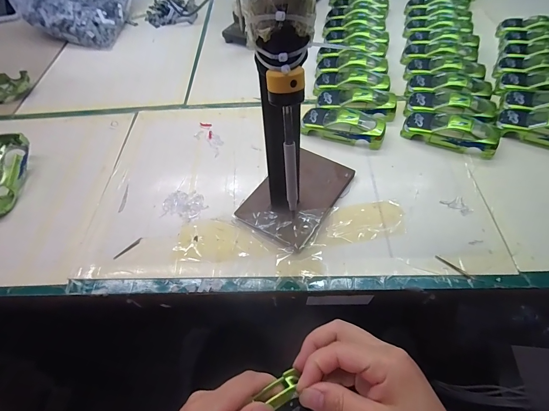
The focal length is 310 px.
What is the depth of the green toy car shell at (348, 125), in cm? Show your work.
Edges: (303, 116), (384, 134)
Actual span ≈ 13.1 cm
Apparent span = sqrt((384 - 303)^2 + (134 - 116)^2) = 83 px
Depth = focal length * actual span / apparent span = 310 * 13.1 / 83 = 48.9 cm
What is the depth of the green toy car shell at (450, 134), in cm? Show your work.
Edges: (405, 119), (499, 142)
Actual span ≈ 14.6 cm
Apparent span = sqrt((499 - 405)^2 + (142 - 119)^2) = 97 px
Depth = focal length * actual span / apparent span = 310 * 14.6 / 97 = 46.7 cm
